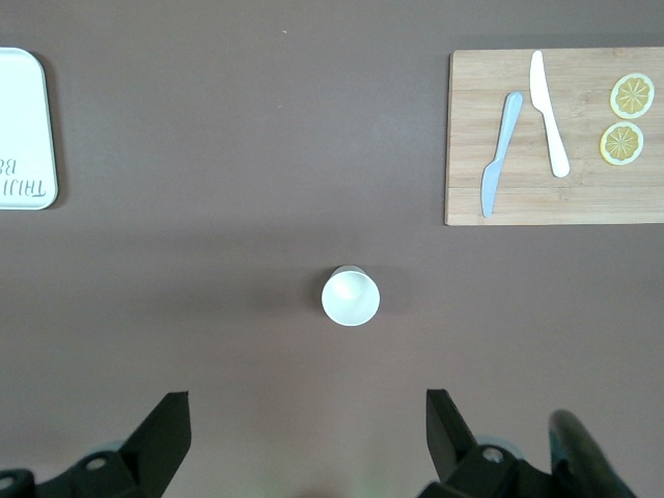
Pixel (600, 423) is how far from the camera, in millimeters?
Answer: Around 652 mm
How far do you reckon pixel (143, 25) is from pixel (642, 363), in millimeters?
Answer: Around 902 mm
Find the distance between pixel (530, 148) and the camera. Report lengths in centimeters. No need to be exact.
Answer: Around 56 cm
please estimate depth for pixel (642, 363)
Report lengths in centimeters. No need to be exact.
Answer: Around 63 cm
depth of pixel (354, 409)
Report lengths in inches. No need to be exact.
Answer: Around 26 in
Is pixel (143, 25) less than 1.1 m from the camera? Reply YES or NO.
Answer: YES
